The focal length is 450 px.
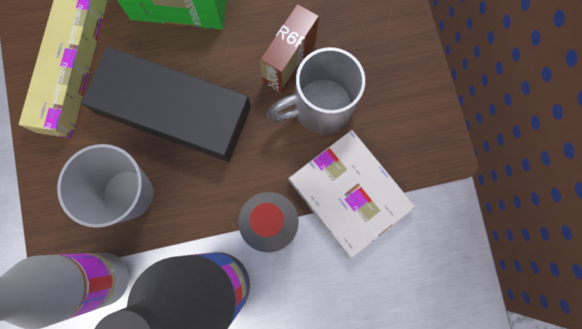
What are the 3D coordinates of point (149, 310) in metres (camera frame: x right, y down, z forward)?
(-0.073, 0.076, 0.231)

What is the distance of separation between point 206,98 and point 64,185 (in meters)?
0.17

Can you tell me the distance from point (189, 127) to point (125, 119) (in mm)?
72

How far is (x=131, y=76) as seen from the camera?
1.655ft

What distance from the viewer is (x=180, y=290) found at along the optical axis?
0.29 m

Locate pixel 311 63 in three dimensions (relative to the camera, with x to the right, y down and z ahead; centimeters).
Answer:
(2.2, -11.0, 48.3)

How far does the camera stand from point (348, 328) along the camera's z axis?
1.649 ft

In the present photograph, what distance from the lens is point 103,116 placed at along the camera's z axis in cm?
53.7

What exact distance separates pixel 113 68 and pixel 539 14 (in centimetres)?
60.6

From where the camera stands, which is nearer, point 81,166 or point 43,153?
point 81,166

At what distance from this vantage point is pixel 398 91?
1.808 ft

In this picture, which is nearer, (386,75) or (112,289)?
(112,289)

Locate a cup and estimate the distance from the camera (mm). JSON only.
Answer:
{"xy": [103, 187], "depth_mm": 517}

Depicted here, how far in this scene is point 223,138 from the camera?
0.49 metres

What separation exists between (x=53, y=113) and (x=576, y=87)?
2.204ft

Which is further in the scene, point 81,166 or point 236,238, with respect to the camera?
point 236,238

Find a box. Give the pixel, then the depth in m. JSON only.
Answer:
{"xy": [351, 194], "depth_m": 0.507}

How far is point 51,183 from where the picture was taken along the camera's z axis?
52.6 cm

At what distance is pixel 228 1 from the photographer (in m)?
0.57

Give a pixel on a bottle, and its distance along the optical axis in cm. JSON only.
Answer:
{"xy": [268, 222], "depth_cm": 39.1}
